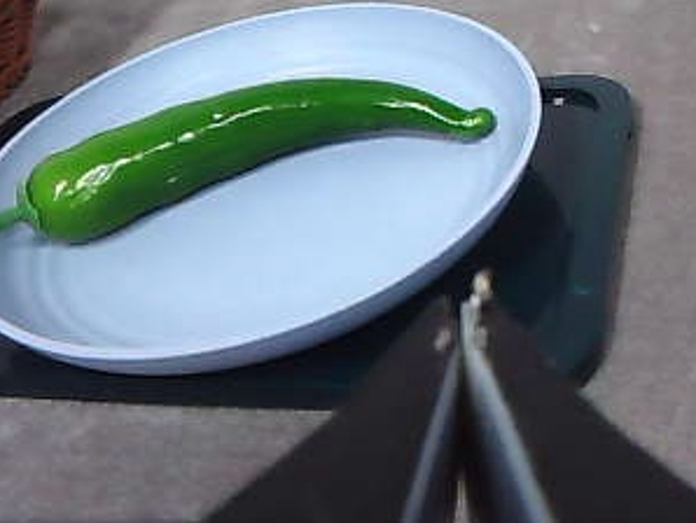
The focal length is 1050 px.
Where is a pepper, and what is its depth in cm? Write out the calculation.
Pixel: (87, 190)
Edge pixels: (14, 203), (432, 93)
Span in the image = √((432 − 14)² + (203 − 93)²) = 432 px
Real span ≈ 14.7 cm
Distance = focal length × real span ÷ span in the image = 1050 × 14.7 ÷ 432 = 35.7 cm
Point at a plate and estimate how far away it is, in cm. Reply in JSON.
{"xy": [290, 253], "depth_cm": 34.3}
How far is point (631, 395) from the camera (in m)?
0.28
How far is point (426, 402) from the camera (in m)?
0.10
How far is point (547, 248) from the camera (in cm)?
33.0
